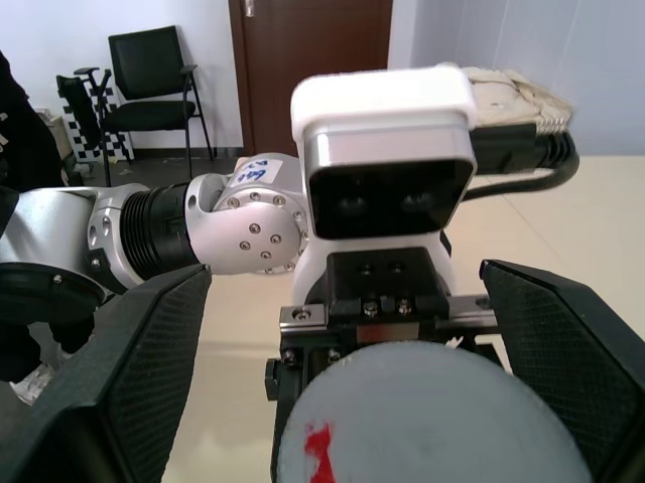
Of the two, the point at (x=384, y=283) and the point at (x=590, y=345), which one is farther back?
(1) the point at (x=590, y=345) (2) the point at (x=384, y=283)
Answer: (2) the point at (x=384, y=283)
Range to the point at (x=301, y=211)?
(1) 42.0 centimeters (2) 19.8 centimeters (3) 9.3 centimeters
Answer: (2) 19.8 centimeters
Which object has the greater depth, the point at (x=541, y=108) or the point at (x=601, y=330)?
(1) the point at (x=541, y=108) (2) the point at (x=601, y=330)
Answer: (1) the point at (x=541, y=108)
